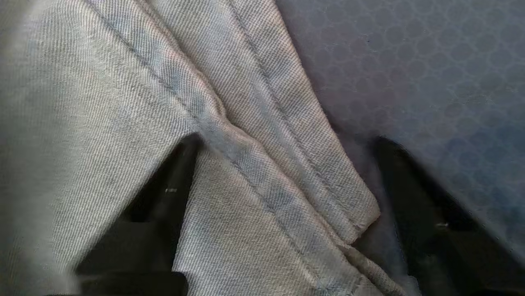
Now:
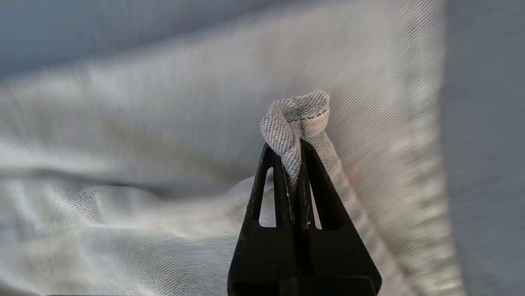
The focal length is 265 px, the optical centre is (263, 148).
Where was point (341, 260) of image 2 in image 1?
on the gripper
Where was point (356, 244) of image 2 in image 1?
on the gripper
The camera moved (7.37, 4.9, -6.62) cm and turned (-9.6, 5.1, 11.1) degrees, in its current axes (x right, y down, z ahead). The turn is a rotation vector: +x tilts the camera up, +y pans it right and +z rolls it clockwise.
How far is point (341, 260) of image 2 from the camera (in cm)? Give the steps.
Same point in image 1: it moves with the camera, so can't triangulate
Estimated depth ≈ 7.2 cm
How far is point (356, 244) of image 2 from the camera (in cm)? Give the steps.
Same point in image 1: it moves with the camera, so can't triangulate
Estimated depth ≈ 7.7 cm
